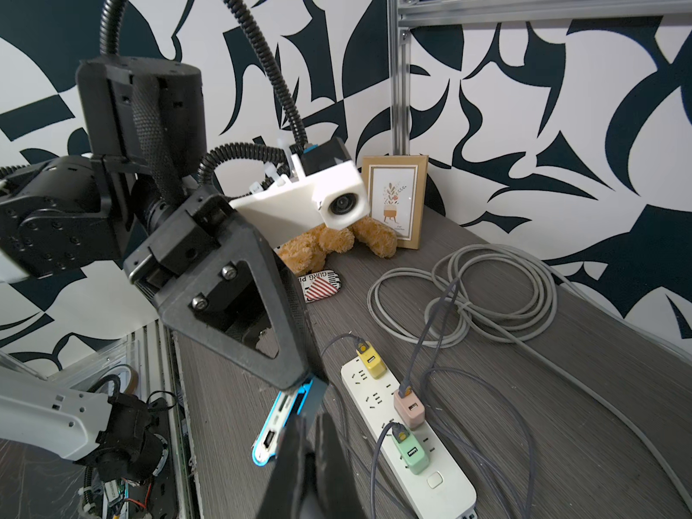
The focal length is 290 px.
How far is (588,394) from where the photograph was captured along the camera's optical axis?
0.458 m

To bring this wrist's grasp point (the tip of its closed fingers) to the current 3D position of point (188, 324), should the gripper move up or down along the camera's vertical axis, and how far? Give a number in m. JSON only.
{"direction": "up", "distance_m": 0.021}

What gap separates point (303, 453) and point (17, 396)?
1.452 ft

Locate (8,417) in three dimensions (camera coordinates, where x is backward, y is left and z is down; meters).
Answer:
(-0.280, 0.378, 0.165)

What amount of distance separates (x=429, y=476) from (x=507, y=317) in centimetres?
28.7

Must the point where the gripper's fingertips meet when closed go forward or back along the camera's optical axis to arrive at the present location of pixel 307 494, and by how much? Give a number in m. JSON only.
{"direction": "back", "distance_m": 0.032}

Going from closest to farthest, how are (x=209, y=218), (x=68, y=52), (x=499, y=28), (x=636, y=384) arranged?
(x=209, y=218)
(x=68, y=52)
(x=636, y=384)
(x=499, y=28)

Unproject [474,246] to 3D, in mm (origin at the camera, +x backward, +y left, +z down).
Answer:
(-656, -268, -26)

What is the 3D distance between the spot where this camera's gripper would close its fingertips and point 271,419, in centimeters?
4.1

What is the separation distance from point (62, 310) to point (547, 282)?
96.2 cm

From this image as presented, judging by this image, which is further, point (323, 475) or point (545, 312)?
point (545, 312)

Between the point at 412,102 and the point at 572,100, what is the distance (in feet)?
1.086

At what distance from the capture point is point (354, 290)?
64.6cm

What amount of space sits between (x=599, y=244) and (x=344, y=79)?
1.817ft

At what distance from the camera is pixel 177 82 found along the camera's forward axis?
0.535ft

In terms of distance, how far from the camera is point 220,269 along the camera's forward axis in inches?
5.61

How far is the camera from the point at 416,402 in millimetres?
405

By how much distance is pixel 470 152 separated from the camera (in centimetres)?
65.2

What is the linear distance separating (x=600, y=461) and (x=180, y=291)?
0.530 m

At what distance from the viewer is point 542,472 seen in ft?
1.317

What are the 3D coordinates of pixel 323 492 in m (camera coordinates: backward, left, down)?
(-0.063, 0.005, 0.047)

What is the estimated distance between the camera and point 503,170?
61.0cm

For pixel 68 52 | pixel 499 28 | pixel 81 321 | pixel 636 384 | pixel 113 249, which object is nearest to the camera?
pixel 113 249

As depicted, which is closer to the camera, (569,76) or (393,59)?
(569,76)

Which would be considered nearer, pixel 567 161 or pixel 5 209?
pixel 5 209

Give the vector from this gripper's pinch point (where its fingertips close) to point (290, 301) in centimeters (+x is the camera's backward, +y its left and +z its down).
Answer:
(-5.4, 1.9, -3.1)

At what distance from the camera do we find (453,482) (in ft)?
1.245
